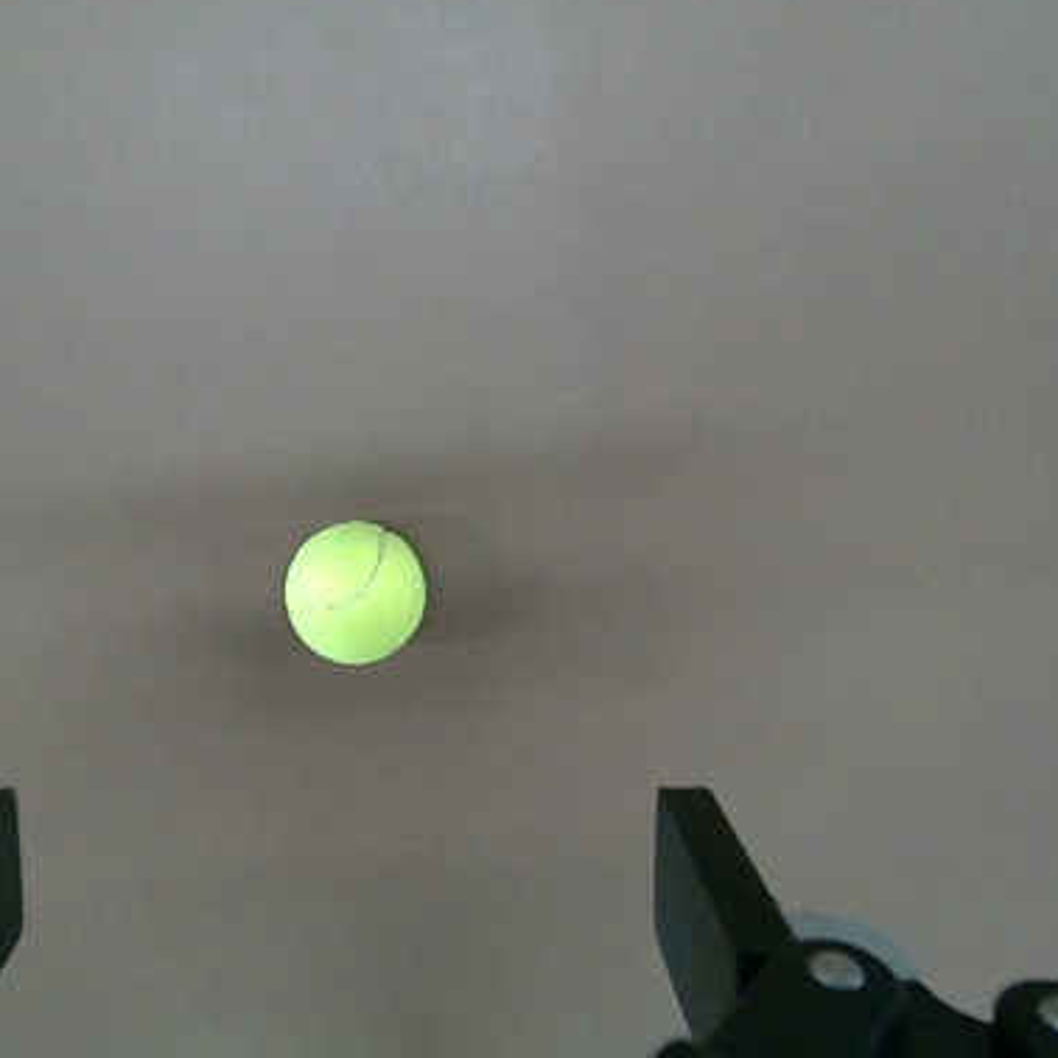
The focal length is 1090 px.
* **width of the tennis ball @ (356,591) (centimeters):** 7.0
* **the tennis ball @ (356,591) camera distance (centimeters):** 51.0
